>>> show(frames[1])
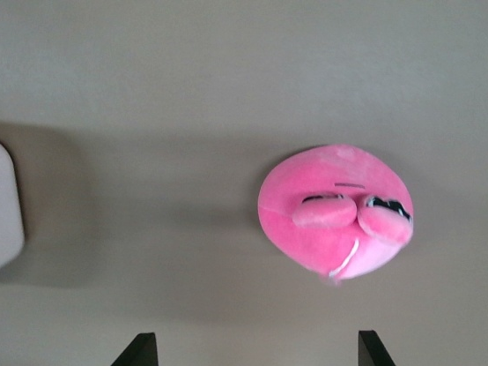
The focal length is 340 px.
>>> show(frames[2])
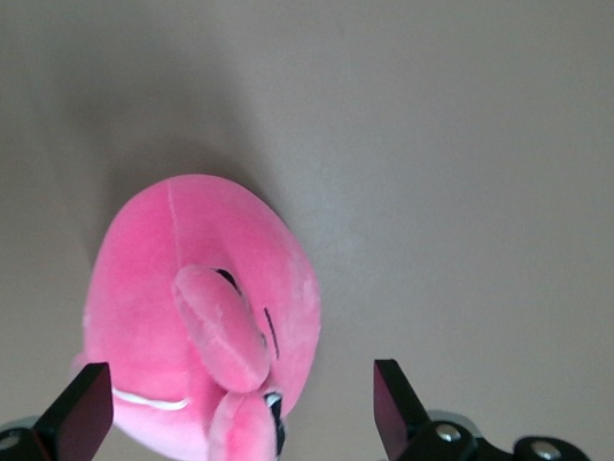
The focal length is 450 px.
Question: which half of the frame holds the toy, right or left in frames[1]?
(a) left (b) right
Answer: (b)

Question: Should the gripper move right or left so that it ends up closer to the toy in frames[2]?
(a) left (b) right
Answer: (a)

